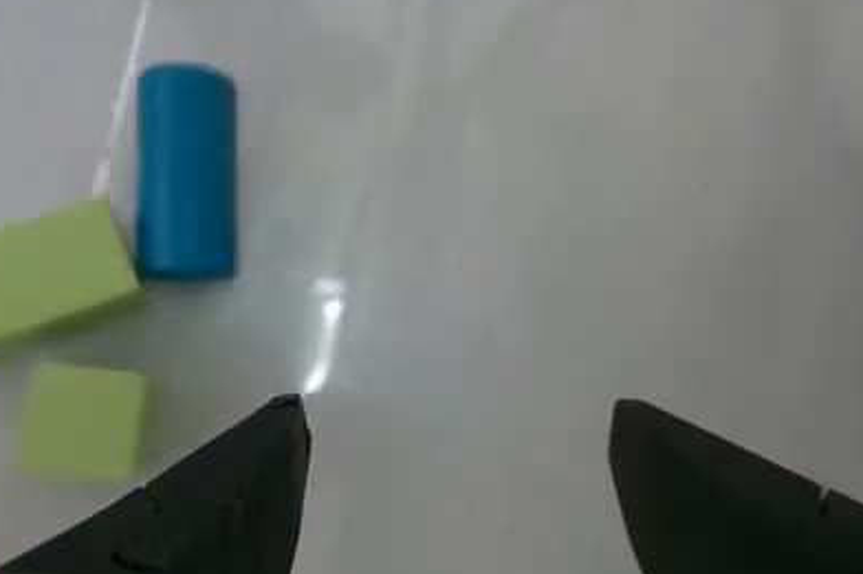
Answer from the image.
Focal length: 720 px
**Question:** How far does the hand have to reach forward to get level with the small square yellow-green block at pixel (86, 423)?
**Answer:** Still 7.0 cm.

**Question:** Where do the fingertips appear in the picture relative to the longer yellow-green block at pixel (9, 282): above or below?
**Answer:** In the picture, the fingertips are below the longer yellow-green block at pixel (9, 282).

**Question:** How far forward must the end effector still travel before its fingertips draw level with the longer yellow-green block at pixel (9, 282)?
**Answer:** 8.3 cm ahead.

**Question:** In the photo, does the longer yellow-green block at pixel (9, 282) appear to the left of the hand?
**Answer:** Yes

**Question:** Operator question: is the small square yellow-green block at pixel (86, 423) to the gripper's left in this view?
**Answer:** Yes

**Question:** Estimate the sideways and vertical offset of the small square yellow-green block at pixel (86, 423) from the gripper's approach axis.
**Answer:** It's 9.3 cm left and 4.0 cm down in the gripper's frame.

